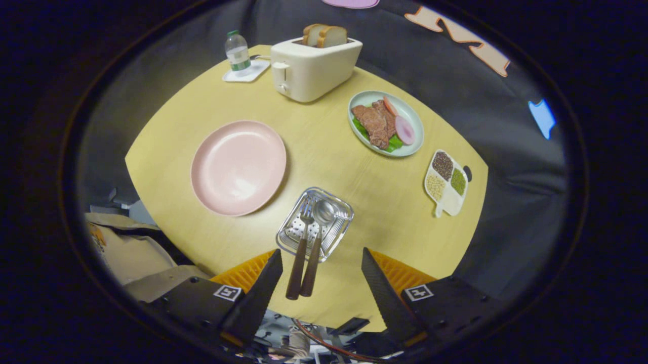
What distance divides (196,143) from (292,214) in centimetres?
32.0

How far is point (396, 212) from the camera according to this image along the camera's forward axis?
0.33 meters

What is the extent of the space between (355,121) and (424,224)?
31.3cm

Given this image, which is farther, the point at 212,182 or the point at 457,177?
the point at 457,177

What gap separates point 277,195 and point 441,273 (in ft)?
1.59

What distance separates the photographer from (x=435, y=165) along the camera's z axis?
13.10 inches

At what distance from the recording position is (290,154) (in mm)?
324

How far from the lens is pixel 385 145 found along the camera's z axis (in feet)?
0.98

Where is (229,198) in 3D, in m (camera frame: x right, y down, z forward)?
(-0.193, 0.023, 0.286)

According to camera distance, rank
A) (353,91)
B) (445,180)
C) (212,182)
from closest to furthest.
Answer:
(212,182)
(445,180)
(353,91)

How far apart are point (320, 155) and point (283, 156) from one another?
7.7cm

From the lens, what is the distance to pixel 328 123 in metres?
0.34

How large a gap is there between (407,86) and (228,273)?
714 mm

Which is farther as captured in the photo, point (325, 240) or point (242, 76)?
point (242, 76)

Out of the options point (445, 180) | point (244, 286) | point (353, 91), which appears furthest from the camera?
point (353, 91)

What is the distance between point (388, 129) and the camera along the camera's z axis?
1.024ft

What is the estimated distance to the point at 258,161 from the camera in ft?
1.00

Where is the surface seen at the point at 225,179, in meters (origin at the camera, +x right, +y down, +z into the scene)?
(-0.207, -0.022, 0.293)

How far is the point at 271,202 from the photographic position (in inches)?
11.98

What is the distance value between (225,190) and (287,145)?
0.548 feet

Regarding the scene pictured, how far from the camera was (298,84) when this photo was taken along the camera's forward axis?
0.893ft

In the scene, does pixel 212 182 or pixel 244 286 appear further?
pixel 212 182

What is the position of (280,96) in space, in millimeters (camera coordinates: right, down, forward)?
(-117, -267, 345)
